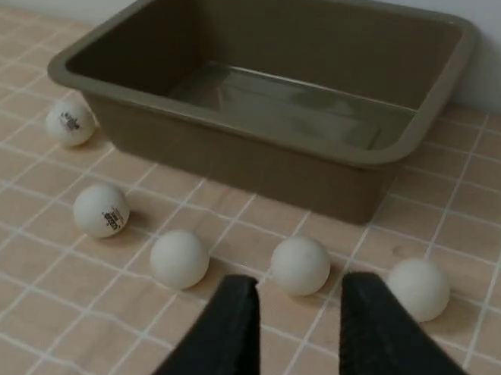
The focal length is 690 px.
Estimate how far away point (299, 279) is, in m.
0.45
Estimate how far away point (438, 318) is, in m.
0.46
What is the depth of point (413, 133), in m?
0.47
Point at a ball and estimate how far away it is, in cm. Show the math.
Location: (418, 284)
Edges: (400, 262), (441, 311)
Apparent size = sqrt((441 - 400)**2 + (311 - 262)**2) = 64 px
Actual size ~ 4.0 cm
Distance from the camera = focal length * actual size / apparent size = 690 * 4.0 / 64 = 43.1 cm
